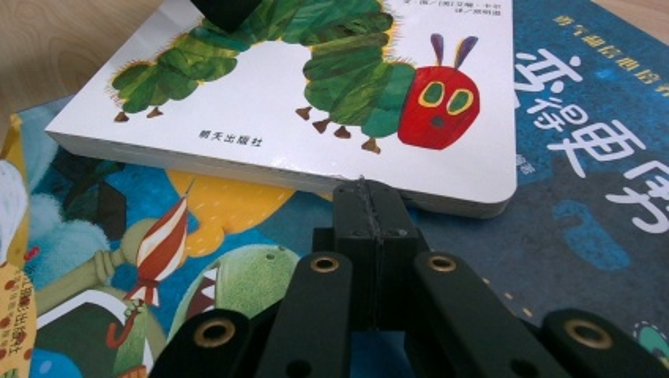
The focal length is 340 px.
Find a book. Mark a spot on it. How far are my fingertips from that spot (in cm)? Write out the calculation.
Where the fingertips would meet: at (360, 208), depth ≈ 11.2 cm
Book: at (349, 90), depth ≈ 13.3 cm
Ahead = object depth - fingertip depth = 13.3 - 11.2 = 2.1 cm
Right of the fingertips ≈ -0.3 cm
Down from the fingertips ≈ -4.5 cm
Total distance = √(ahead² + right² + down²) = √(2.1² + (-0.3)² + (-4.5)²) = 5.0 cm
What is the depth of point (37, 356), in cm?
10.4
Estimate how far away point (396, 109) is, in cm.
12.6
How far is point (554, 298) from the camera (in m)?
0.095
